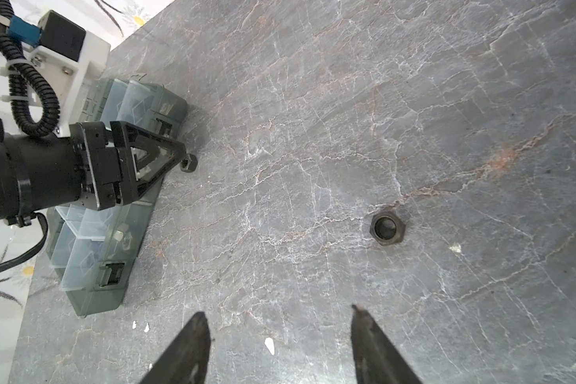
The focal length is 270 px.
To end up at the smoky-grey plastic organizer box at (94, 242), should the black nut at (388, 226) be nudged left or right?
left
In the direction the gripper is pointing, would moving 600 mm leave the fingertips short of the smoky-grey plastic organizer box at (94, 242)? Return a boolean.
False
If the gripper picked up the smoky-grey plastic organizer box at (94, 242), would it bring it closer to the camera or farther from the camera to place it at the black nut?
closer
